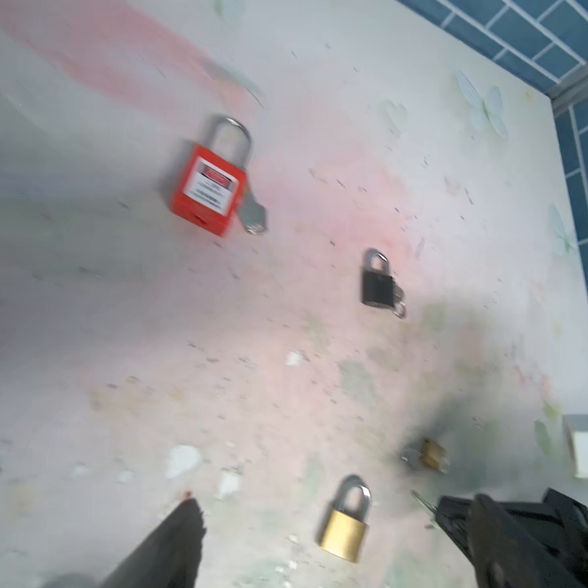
Prompt: distance from fingertips to the brass padlock at (343, 533)? Tell me briefly.
Response: approx 7.5 inches

Prompt: how far left or right do the fingers have to go to be in line with the red padlock at (209, 192)
Tell me briefly.
Response: Close to 3.3 inches left.

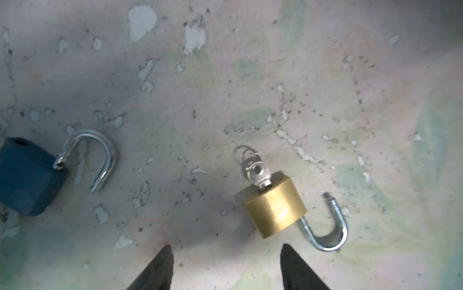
Prompt: distance from fingertips to the curved steel shackle at (81, 134)? Tell me briefly.
Response: approx 4.6 inches

Prompt: how far left or right do the fingers have to go to be in line with the brass padlock at (275, 206)
Tell me briefly.
Response: Close to 1.3 inches right.

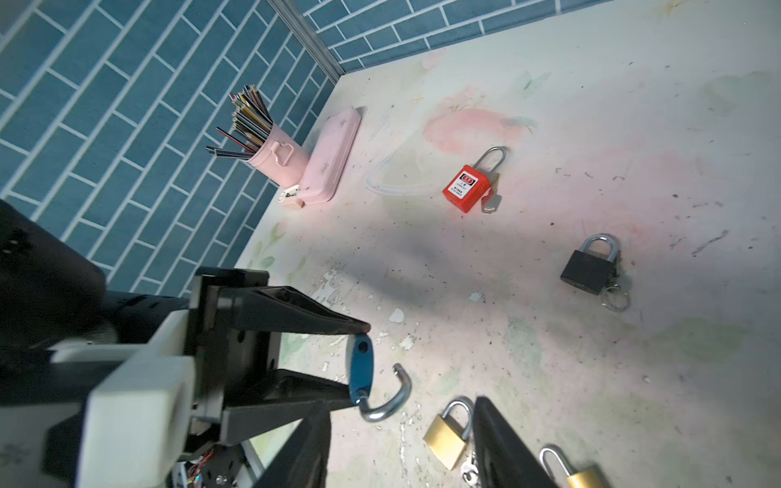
Prompt: distance from fingertips to the black padlock at (590, 271)? Tell me briefly.
Response: approx 9.0 inches

Prompt: how far left or right do the fingers have to go to be in line with the brass padlock at (446, 443)
Tell me briefly.
Response: Close to 1.8 inches right.

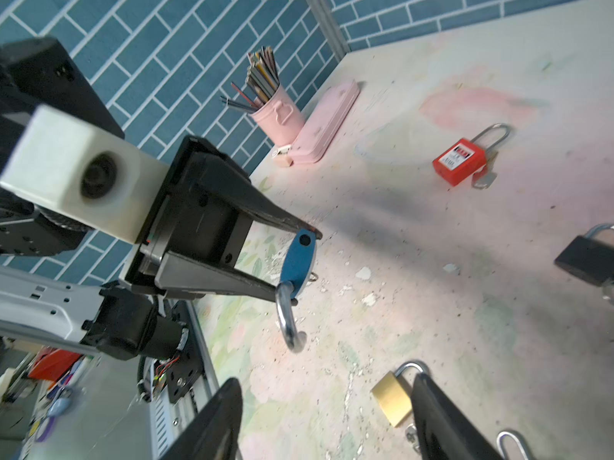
Prompt: distance from fingertips to the brass padlock at (392, 391)? Tell me briefly.
Response: approx 7.0 inches

Prompt: how far left or right do the fingers have to go to be in line with the red padlock at (463, 158)
Tell me briefly.
Response: Close to 6.7 inches right.

